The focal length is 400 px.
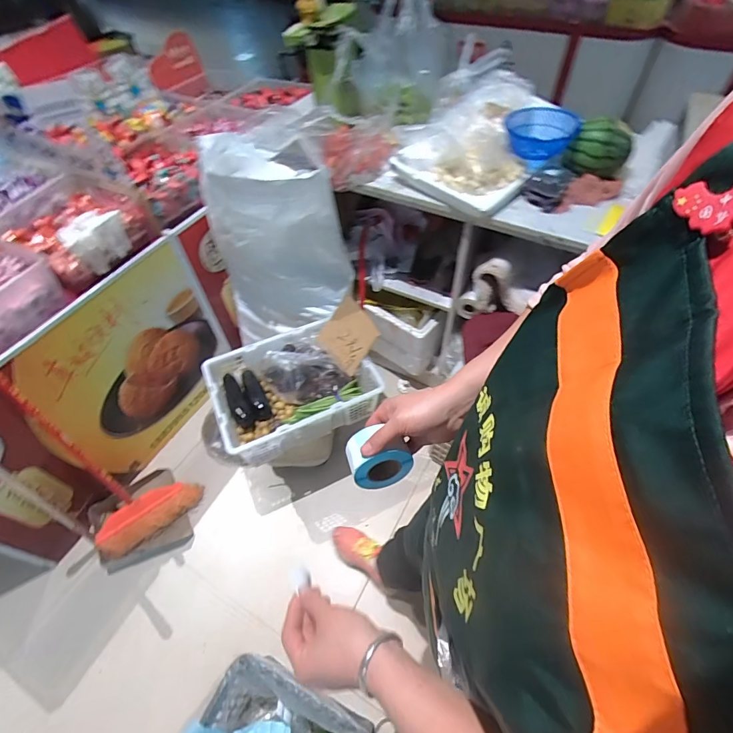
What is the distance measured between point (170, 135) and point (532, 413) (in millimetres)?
1512

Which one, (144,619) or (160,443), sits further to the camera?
(160,443)

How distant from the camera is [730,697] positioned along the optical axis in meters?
0.124

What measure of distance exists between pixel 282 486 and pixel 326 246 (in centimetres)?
80.2

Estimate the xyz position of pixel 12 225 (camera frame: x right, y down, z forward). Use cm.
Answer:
(-97.0, -38.6, 109.8)

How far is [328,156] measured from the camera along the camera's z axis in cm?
102.8

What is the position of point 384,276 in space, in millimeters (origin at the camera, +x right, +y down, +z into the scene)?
(58, -297, 1327)

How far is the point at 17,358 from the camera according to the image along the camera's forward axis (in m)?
0.939

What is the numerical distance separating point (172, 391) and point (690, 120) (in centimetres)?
164.9

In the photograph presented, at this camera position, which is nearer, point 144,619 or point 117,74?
point 144,619

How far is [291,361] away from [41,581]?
0.972 metres

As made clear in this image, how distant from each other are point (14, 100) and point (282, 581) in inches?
63.04

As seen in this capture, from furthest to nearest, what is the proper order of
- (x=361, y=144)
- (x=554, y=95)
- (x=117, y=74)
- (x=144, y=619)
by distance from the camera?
(x=554, y=95)
(x=117, y=74)
(x=144, y=619)
(x=361, y=144)

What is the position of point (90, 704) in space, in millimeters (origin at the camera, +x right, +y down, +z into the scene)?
(-701, 857, 1018)

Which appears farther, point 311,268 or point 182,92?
point 182,92

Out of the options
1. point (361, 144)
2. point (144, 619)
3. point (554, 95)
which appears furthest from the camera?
point (554, 95)

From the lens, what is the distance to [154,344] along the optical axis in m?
1.260

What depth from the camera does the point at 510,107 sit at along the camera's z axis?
3.366 feet

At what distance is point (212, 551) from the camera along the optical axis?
1253 millimetres

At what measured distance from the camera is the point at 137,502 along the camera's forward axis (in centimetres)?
121.2

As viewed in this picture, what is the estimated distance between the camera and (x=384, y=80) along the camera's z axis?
44.48 inches

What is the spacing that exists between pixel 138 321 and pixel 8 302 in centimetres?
29.9

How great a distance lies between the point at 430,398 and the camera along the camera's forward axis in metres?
0.441
